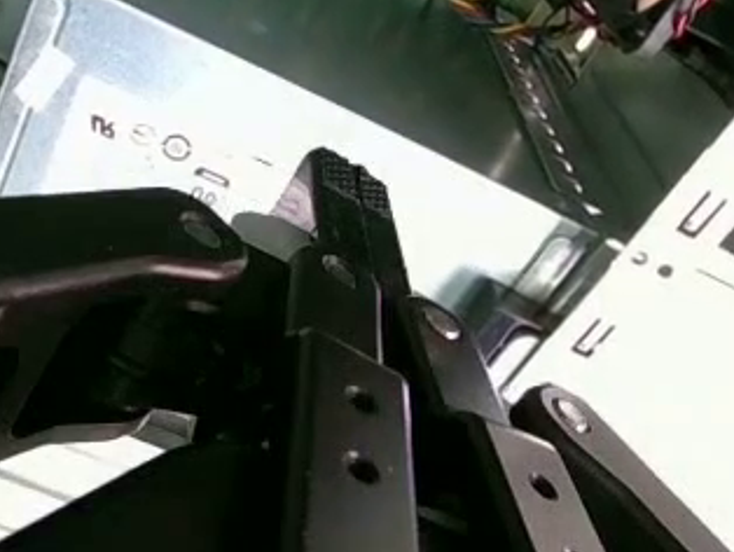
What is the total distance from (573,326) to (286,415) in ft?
0.467

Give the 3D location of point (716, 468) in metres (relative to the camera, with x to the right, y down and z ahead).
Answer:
(0.177, 0.099, 0.490)

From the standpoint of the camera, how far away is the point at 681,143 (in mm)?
237

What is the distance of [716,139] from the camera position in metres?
0.195

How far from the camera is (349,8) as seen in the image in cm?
26.9

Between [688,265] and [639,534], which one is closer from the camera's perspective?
[639,534]

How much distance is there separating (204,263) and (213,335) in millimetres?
11

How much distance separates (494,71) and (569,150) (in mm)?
46

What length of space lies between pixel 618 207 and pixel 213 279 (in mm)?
156

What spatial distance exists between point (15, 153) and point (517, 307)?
0.409 ft

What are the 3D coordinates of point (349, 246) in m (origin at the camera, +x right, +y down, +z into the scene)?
(-0.003, -0.004, 0.137)

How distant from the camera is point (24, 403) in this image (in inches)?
3.83

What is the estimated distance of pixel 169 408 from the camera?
109mm

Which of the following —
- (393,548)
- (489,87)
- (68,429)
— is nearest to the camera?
(393,548)

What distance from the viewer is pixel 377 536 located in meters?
0.077

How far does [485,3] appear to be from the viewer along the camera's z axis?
0.330m

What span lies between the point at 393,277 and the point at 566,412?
0.102 ft

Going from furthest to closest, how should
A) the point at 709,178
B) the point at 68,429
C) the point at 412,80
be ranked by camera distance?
1. the point at 412,80
2. the point at 709,178
3. the point at 68,429

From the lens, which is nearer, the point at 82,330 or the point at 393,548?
the point at 393,548

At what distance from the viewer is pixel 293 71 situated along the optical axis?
0.207 metres

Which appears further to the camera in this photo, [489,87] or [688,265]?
[489,87]

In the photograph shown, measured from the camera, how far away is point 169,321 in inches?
4.25

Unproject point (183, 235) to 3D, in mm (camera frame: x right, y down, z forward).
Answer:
(-22, -5, 110)
